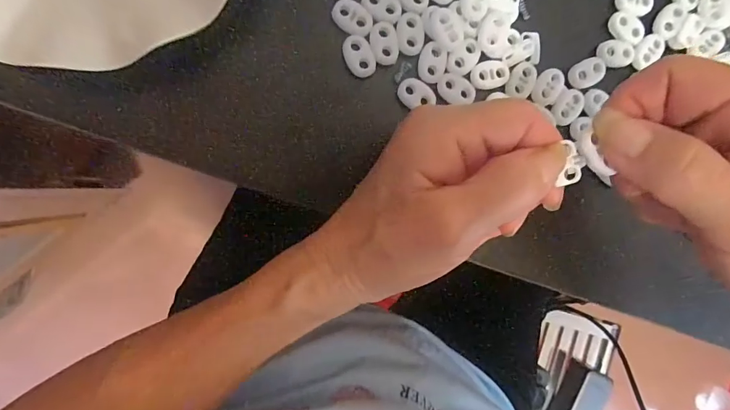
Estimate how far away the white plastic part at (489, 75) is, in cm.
23.1
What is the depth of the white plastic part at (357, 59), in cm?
21.9
